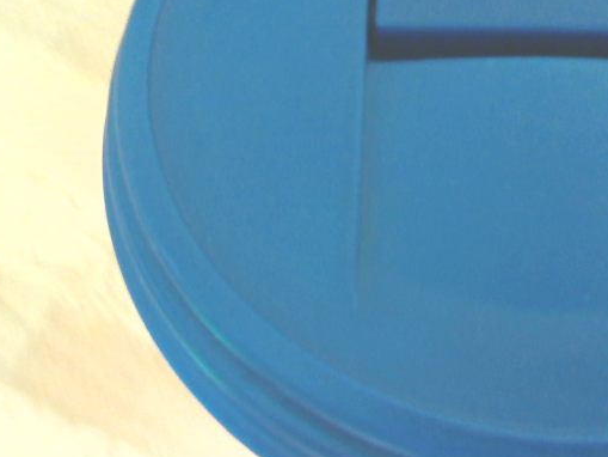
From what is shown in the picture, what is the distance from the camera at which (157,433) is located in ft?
1.260

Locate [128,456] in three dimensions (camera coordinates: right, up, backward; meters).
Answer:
(-0.091, -0.118, -0.383)

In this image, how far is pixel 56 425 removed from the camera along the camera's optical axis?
373 mm

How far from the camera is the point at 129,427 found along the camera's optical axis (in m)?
0.383

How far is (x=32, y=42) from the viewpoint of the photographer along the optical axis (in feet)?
1.173

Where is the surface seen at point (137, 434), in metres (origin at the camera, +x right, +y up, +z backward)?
(-0.087, -0.108, -0.383)

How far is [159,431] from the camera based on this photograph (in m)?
0.384

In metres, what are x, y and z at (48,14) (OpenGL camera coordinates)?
(-0.125, 0.105, -0.358)

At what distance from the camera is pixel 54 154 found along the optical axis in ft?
1.185

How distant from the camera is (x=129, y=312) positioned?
37.2cm

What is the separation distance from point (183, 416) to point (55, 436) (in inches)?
2.50

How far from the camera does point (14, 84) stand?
0.358 metres

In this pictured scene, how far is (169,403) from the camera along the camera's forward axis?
15.08 inches
